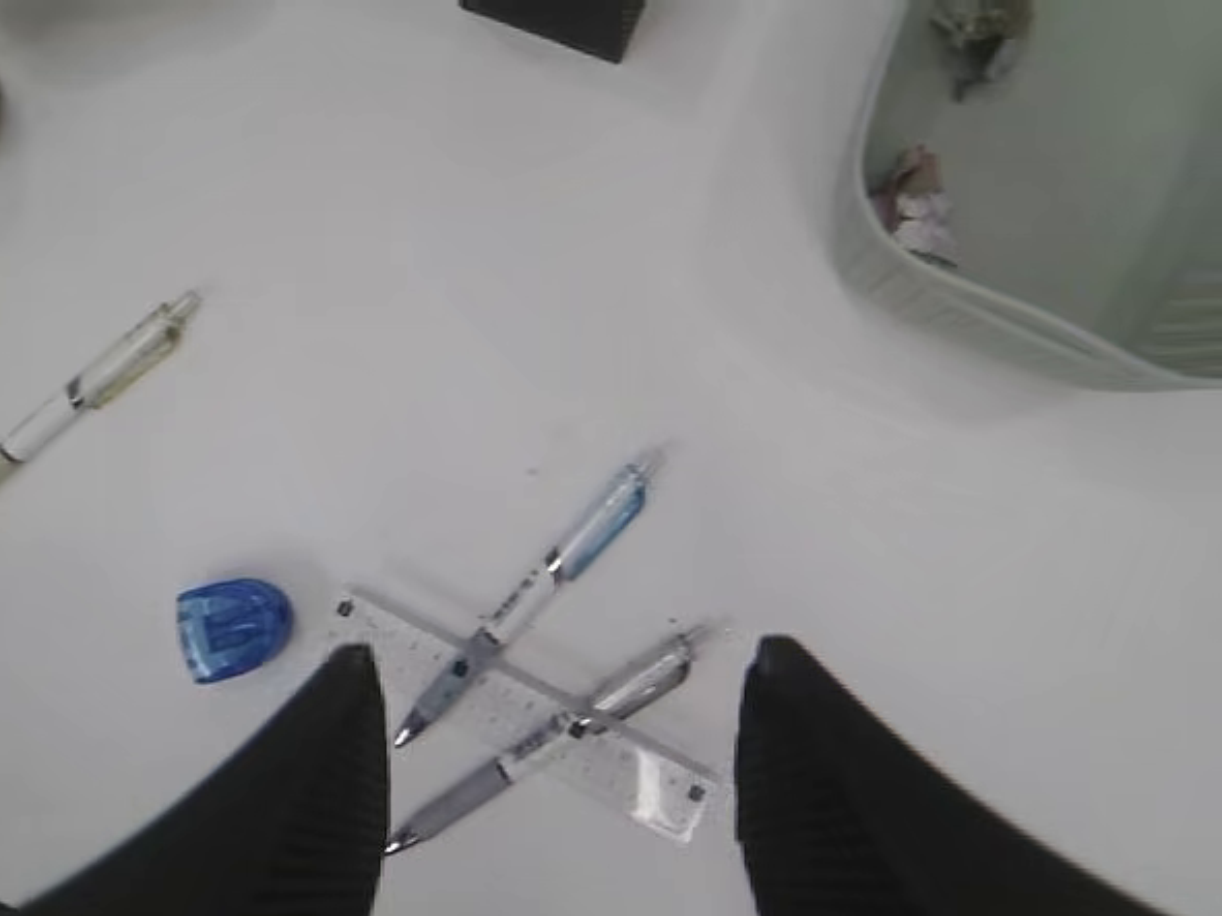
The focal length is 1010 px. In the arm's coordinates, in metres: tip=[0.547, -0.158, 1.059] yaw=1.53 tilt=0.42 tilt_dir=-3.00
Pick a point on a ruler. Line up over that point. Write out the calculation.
Ruler: at (623, 766)
Where the gripper would land: (599, 512)
Offset right in the picture ≈ 0.008 m
Offset up in the picture ≈ -0.095 m
Picture right, in the arm's axes = (cos(yaw), sin(yaw)) = (cos(1.53), sin(1.53)) = (0.041, 0.999)
Picture up, in the arm's axes = (-sin(yaw), cos(yaw)) = (-0.999, 0.041)
Move = offset right × picture right + offset up × picture up = 0.008 × (0.041, 0.999) + (-0.095) × (-0.999, 0.041) = (0.095, 0.004) m
Target = tip + move = (0.547, -0.158) + (0.095, 0.004) = (0.642, -0.154) m
Distance to move = √(0.095² + 0.004²) = 0.095 m
Lined up before the move (within 0.02 m)? 0.095 ≥ 0.02, so no
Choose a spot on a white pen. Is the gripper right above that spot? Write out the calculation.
White pen: at (154, 340)
Where the gripper would land: (599, 512)
Offset right in the picture ≈ -0.177 m
Offset up in the picture ≈ 0.070 m
Picture right, in the arm's axes = (cos(yaw), sin(yaw)) = (cos(1.53), sin(1.53)) = (0.041, 0.999)
Picture up, in the arm's axes = (-sin(yaw), cos(yaw)) = (-0.999, 0.041)
Move = offset right × picture right + offset up × picture up = -0.177 × (0.041, 0.999) + 0.070 × (-0.999, 0.041) = (-0.077, -0.174) m
Target = tip + move = (0.547, -0.158) + (-0.077, -0.174) = (0.470, -0.332) m
Distance to move = √((-0.077)² + (-0.174)²) = 0.190 m
Lined up (within 0.02 m)? 0.190 ≥ 0.02, so no
